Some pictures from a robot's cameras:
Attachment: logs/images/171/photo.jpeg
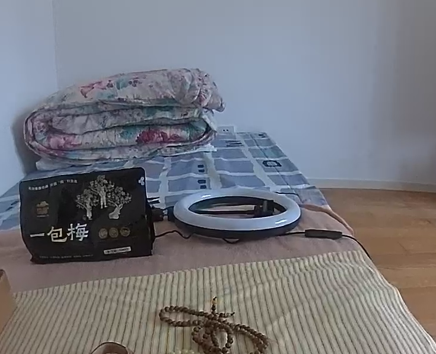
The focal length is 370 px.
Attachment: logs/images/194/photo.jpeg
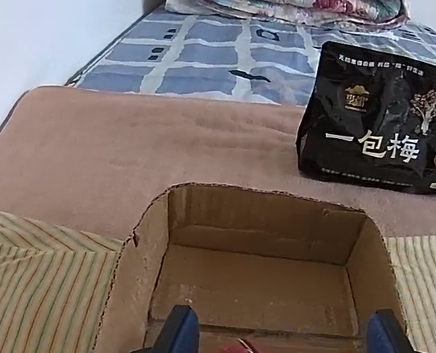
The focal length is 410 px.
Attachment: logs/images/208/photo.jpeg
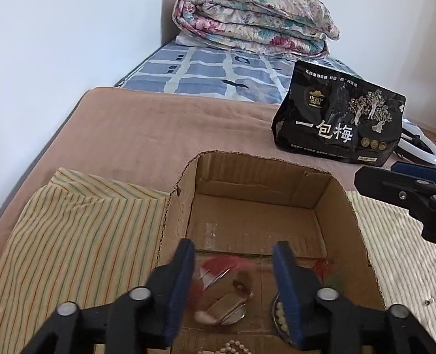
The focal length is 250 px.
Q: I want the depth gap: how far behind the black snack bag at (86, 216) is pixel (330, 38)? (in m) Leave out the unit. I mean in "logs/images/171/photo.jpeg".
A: 1.14
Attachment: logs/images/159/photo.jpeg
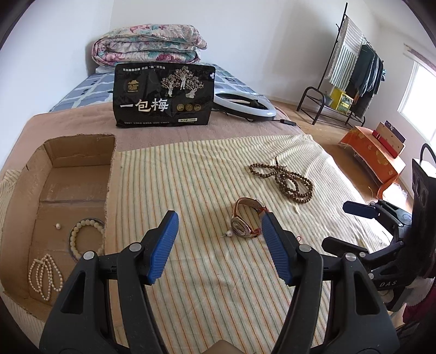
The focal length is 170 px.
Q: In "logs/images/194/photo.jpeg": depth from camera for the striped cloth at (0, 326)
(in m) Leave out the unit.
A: 0.26
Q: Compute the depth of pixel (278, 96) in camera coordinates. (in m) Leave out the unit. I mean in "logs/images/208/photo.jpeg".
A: 0.61
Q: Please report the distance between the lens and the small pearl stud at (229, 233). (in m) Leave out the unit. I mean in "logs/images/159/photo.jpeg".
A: 0.22
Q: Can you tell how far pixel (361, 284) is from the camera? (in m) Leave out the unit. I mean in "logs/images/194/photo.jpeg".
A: 0.29
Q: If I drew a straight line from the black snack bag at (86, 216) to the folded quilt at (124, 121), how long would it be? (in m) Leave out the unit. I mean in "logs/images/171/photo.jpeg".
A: 0.79
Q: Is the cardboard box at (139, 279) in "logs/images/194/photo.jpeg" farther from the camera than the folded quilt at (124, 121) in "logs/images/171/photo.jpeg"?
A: Nope.
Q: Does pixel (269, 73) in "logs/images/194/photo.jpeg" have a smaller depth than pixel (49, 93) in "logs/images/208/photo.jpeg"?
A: Nope.
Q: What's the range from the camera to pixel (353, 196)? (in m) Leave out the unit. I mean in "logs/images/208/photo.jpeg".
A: 0.33
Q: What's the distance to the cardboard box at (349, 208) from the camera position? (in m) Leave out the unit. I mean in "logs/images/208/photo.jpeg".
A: 0.23
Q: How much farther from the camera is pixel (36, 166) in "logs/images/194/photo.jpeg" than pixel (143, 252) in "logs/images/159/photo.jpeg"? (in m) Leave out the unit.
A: 0.36
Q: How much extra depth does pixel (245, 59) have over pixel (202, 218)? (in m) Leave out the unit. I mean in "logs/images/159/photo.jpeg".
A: 1.22
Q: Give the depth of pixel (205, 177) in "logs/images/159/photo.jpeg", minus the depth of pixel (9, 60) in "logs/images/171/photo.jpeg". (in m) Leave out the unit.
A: -0.93
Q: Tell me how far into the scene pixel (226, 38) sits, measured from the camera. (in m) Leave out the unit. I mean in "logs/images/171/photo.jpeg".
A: 1.72
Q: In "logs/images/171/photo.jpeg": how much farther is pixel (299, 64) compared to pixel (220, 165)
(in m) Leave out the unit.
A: 0.56
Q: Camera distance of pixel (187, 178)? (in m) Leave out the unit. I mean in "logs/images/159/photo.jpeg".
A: 0.27
